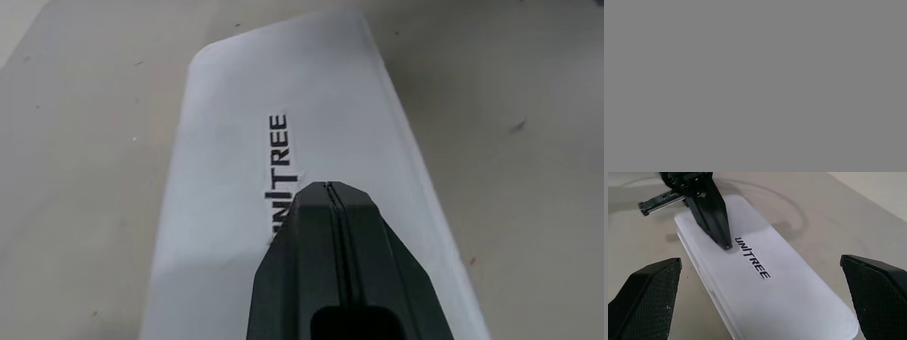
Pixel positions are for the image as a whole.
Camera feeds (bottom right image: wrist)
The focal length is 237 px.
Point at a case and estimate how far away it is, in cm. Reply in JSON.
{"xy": [788, 324], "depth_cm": 17.5}
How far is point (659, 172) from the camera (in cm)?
22.7
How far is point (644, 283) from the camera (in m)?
0.071
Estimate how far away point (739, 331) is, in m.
0.170
